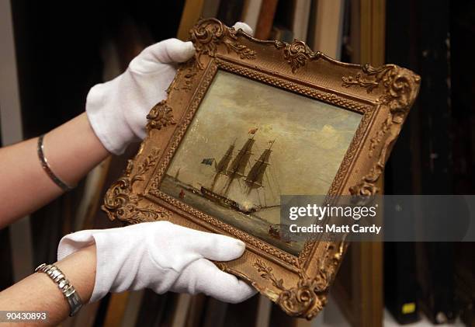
Q1. the gold bracelet at [48, 168] vs the silver wristwatch at [62, 286], which is further away
A1. the gold bracelet

Q2. How long is the gold bracelet at [48, 168] in actual size? No need to be exact.
A2. 69 millimetres

Q3. Distance of the silver wristwatch at [62, 286] relative to the gold bracelet at [48, 168]? No need to be exact.
A3. 203 millimetres

